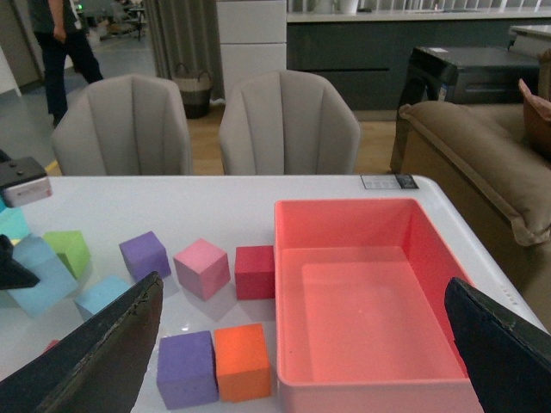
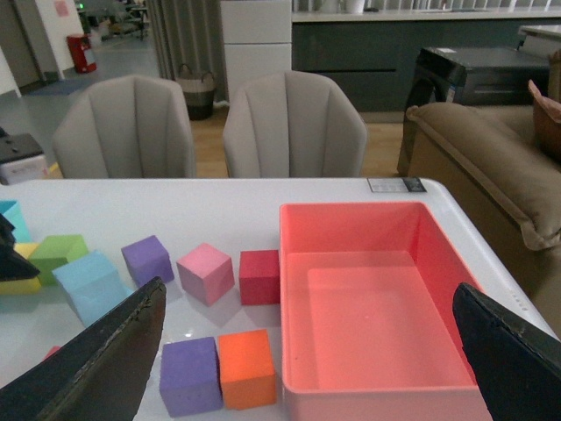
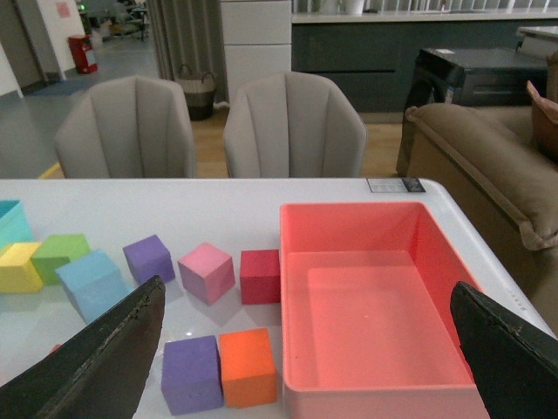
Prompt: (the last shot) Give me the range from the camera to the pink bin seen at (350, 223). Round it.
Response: I'd estimate 0.61 metres.

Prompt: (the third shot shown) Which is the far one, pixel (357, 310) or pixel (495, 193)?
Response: pixel (495, 193)

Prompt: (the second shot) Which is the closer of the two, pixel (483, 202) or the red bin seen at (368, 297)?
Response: The red bin seen at (368, 297) is closer to the camera.

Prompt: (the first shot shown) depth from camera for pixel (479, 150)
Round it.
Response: The camera is 1.18 metres from pixel (479, 150).

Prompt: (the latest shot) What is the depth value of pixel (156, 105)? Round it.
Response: Approximately 1.08 metres.

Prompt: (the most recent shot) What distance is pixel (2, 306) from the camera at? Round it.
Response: About 0.54 metres from the camera.

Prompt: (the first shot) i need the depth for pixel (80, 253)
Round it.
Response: Roughly 0.59 metres from the viewpoint.

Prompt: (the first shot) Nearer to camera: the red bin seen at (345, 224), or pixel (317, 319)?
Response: Pixel (317, 319) is closer to the camera.

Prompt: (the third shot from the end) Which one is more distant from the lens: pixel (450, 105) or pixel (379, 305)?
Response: Pixel (450, 105), by depth.

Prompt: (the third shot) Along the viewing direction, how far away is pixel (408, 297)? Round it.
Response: I'd estimate 0.55 metres.

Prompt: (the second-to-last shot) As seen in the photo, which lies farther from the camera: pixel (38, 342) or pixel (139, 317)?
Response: The farther one is pixel (38, 342).

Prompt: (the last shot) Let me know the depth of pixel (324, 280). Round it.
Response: About 0.58 metres.

